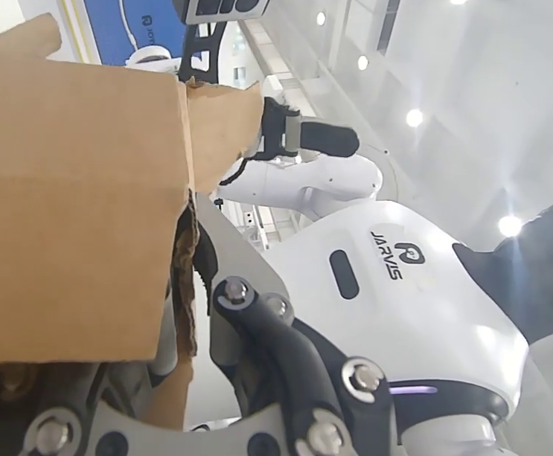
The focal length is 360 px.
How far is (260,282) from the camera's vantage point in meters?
0.10

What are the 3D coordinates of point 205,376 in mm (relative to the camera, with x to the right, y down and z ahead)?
(-94, 198, 478)

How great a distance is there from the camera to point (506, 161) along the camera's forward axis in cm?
450.2

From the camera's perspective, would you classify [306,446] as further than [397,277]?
No

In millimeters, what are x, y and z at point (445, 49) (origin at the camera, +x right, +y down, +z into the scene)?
(2116, -2246, 4781)

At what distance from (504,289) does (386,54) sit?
230.42 inches

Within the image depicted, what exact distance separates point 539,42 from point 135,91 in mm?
5014

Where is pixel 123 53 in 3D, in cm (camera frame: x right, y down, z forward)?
(-132.4, -155.2, 283.5)

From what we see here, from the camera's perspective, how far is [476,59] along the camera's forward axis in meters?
4.50

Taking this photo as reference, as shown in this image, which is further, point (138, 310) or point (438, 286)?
point (438, 286)

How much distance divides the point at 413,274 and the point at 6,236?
0.45 metres

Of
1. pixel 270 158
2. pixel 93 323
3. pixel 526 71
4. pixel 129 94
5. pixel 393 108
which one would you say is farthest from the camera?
pixel 393 108

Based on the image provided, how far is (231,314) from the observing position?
8.4 centimetres

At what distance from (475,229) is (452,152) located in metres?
1.00

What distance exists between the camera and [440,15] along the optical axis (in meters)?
4.71

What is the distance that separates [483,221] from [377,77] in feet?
8.56

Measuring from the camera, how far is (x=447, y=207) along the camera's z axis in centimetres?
523.3

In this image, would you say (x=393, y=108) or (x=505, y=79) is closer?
(x=505, y=79)

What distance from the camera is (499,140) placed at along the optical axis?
4.53 m

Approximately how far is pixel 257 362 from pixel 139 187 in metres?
0.05

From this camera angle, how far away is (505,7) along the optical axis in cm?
406.5

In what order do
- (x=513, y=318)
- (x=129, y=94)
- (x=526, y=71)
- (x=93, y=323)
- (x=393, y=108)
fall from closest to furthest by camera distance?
(x=93, y=323) < (x=129, y=94) < (x=513, y=318) < (x=526, y=71) < (x=393, y=108)

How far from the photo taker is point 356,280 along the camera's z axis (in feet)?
1.52
